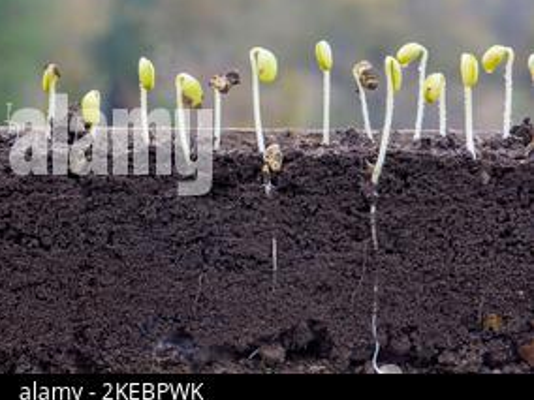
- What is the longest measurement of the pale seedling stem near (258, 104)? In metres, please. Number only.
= 0.042
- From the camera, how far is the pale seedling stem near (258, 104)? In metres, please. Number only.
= 0.773
